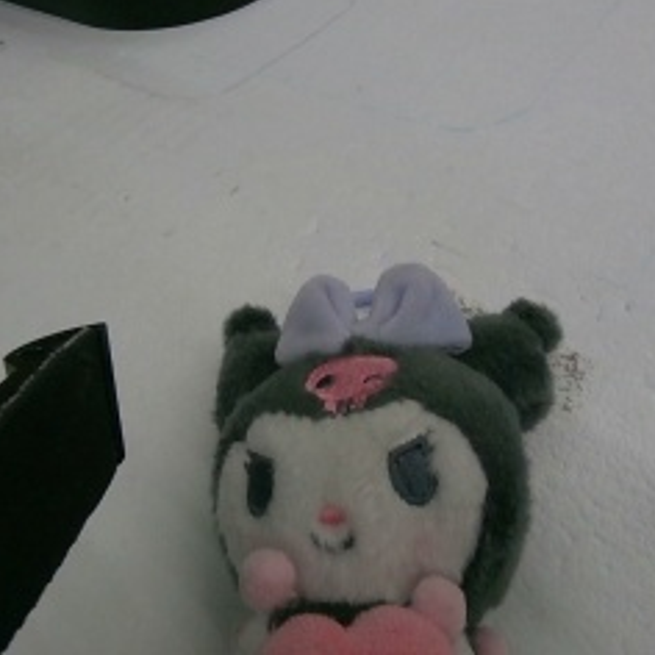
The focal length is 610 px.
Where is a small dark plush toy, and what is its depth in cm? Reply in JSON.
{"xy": [381, 398], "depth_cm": 11.0}
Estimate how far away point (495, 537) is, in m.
0.10
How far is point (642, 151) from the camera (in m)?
0.24
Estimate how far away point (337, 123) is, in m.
0.27
